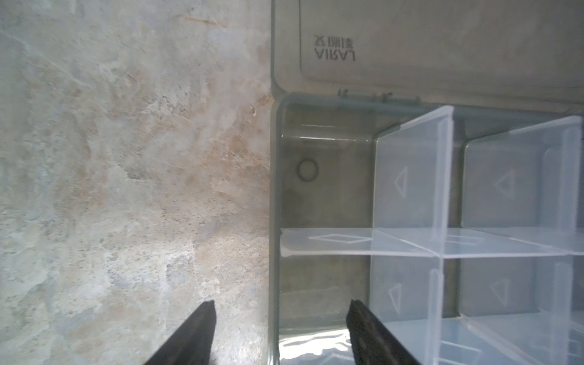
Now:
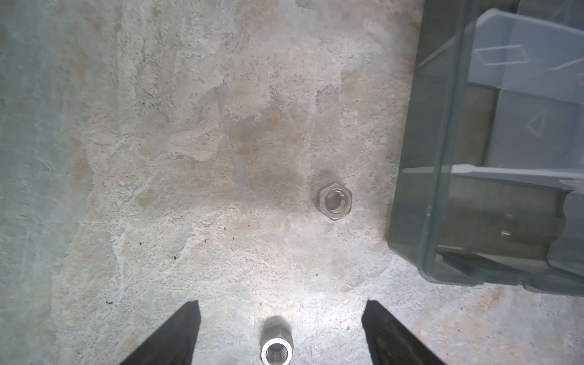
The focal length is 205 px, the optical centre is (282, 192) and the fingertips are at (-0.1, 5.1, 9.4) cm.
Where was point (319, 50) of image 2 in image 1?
[164, 221]
